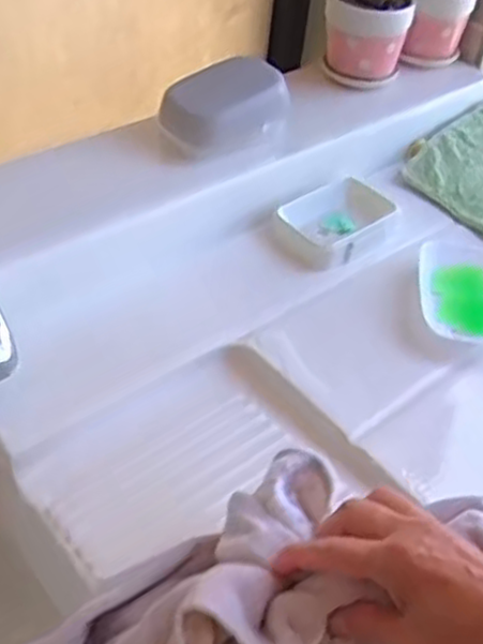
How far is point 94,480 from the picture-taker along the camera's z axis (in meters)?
0.591

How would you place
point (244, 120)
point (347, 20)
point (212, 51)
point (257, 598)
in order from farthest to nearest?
point (212, 51), point (347, 20), point (244, 120), point (257, 598)

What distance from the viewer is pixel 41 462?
1.947ft

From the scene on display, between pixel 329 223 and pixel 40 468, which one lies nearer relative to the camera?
pixel 40 468

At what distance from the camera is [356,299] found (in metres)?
0.680

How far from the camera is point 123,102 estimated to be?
916 millimetres

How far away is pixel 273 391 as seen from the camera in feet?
2.096

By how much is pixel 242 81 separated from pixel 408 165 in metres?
0.230

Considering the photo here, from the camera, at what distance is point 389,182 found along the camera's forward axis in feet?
2.706

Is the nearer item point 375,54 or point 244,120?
point 244,120

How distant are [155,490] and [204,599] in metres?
0.193

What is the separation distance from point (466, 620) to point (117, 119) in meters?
0.716

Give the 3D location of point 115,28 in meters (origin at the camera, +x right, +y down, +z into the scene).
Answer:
(-0.141, -0.327, 0.856)

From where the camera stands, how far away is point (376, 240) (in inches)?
29.52

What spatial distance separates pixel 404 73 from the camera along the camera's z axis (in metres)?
0.907

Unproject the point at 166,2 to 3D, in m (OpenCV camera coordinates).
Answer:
(-0.086, -0.368, 0.883)

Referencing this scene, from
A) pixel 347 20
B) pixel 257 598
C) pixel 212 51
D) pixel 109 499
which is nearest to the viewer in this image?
pixel 257 598

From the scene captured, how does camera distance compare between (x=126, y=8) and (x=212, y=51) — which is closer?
(x=126, y=8)

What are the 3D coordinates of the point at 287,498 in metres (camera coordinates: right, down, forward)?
(0.029, 0.110, 0.488)

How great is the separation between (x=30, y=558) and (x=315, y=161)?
1.520 feet

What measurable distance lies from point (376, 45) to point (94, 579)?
60.9cm

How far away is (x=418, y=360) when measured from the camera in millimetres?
674

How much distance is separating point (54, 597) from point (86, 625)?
106 millimetres
